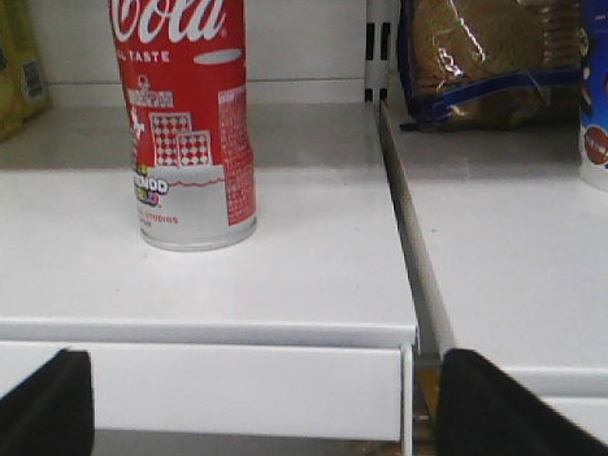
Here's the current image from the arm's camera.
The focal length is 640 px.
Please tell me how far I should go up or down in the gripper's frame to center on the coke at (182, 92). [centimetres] 3.4 centimetres up
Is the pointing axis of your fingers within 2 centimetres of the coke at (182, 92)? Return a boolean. false
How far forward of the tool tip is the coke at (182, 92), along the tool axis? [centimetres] 14.4 centimetres
